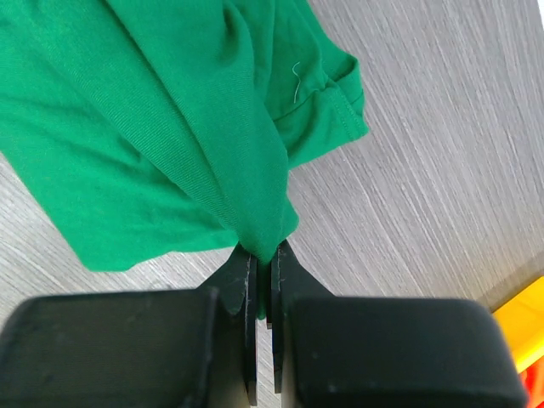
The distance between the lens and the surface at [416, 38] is 9.6 in.
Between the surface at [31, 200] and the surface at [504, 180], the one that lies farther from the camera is the surface at [504, 180].
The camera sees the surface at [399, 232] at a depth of 11.5 in.
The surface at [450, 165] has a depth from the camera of 11.3 in.
